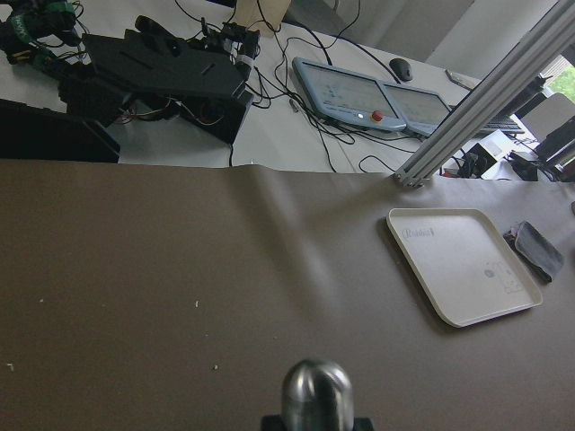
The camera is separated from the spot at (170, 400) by 14 in.
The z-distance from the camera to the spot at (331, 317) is 18 in.
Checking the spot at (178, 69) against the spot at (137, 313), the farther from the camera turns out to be the spot at (178, 69).
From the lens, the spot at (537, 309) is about 25 in away.
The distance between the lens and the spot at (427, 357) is 20 in.
